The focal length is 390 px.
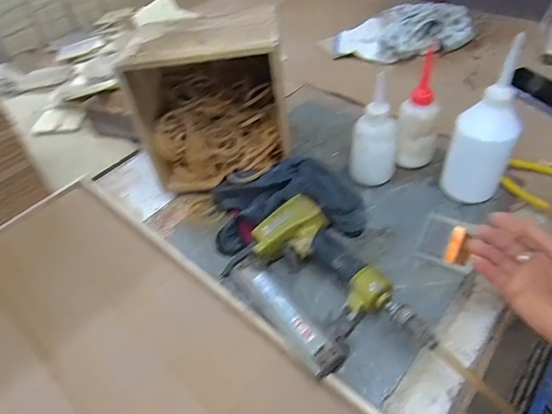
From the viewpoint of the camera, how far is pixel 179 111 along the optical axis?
563mm

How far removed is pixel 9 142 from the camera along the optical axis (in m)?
0.529

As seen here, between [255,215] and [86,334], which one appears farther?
[255,215]

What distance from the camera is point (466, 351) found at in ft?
1.345

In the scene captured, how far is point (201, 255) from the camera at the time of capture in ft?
1.723

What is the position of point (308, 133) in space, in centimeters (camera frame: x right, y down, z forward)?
(5.9, -13.2, 69.5)

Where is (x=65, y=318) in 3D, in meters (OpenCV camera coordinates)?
(-0.248, 0.131, 0.460)

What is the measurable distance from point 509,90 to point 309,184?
9.89 inches

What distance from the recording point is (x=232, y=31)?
1.611 ft

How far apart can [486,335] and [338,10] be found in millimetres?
848

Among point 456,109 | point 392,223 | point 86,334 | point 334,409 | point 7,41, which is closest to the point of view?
point 334,409

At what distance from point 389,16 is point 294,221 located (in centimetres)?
58.3

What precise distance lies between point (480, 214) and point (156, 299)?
441 mm

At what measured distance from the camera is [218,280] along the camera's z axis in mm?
475

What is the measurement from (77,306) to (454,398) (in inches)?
16.75

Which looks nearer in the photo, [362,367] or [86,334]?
[362,367]

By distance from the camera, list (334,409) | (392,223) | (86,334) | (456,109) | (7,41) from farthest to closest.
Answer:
1. (7,41)
2. (456,109)
3. (392,223)
4. (86,334)
5. (334,409)

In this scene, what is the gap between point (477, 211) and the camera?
1.758 ft

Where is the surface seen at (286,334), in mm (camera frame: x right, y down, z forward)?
(11, 134, 411)

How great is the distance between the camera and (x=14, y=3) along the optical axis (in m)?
0.965

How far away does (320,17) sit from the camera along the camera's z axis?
98.2 cm

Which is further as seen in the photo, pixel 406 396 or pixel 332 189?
pixel 332 189

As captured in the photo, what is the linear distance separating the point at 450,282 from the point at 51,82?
89.9 centimetres
